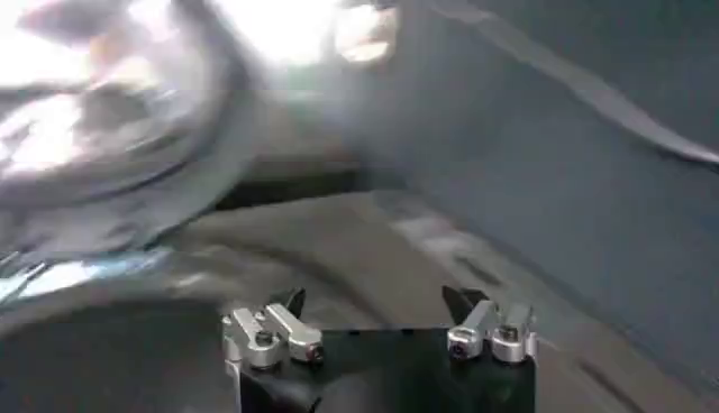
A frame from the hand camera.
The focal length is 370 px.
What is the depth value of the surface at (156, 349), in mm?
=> 328
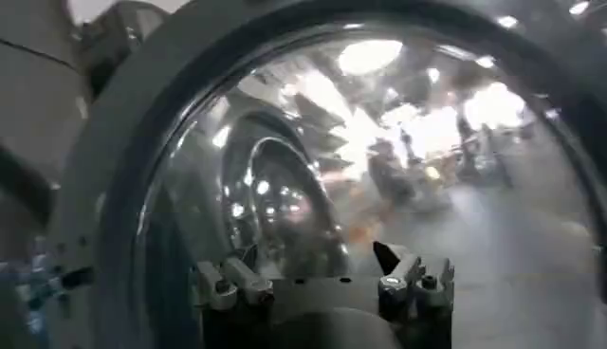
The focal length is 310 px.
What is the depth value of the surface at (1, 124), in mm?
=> 275
